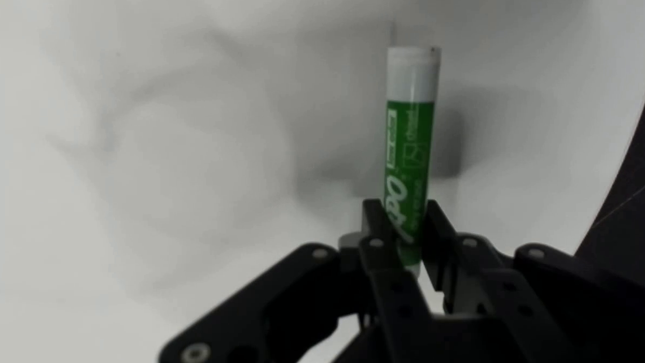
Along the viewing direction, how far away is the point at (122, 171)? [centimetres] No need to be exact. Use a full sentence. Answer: The picture puts the point at (122, 171) at a depth of 19 cm.
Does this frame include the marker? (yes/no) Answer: yes
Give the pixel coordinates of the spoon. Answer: There isn't a spoon in this view.
